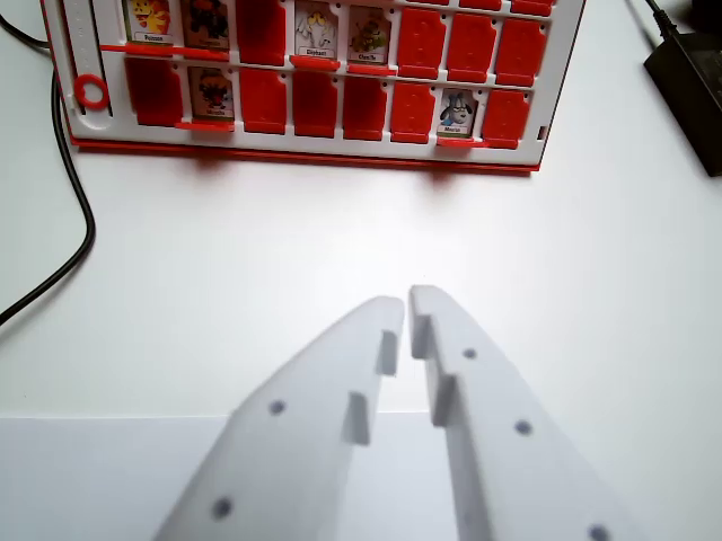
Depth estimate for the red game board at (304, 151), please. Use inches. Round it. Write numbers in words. ten inches
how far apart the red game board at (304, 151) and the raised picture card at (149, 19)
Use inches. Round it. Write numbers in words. four inches
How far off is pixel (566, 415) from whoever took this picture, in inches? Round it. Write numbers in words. nine inches
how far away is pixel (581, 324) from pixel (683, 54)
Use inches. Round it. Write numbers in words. ten inches
